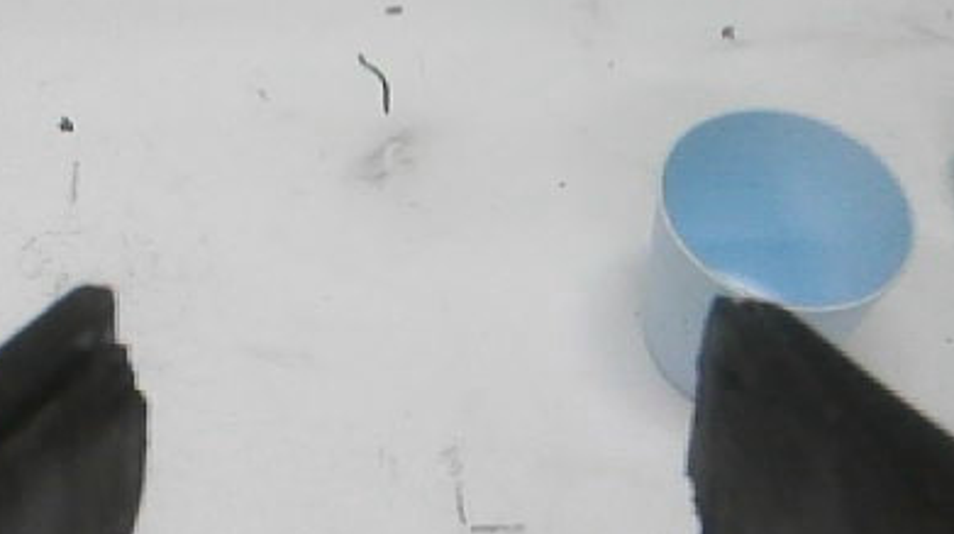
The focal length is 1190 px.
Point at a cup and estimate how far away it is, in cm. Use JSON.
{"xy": [781, 210], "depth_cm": 40.4}
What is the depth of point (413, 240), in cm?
44.4
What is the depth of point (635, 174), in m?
0.469
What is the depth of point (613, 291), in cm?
43.3
